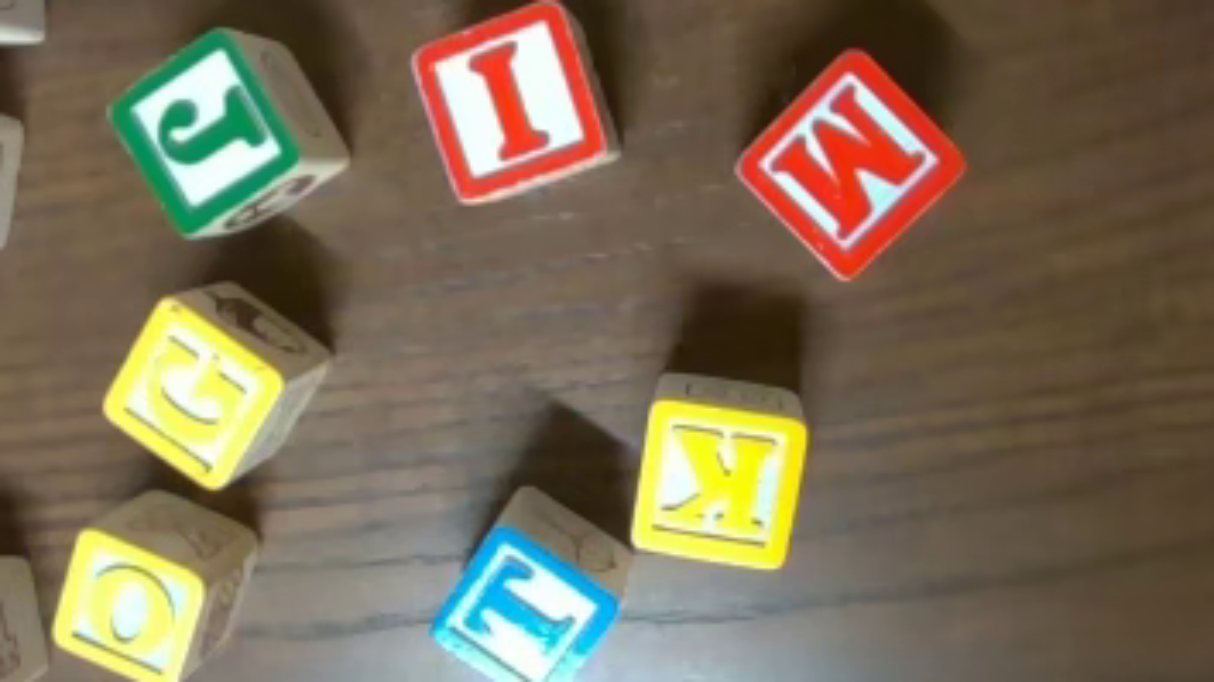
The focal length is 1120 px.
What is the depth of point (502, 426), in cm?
24.9
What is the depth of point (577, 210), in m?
0.236
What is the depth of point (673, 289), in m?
0.236
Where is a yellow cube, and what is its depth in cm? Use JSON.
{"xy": [728, 433], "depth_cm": 21.1}
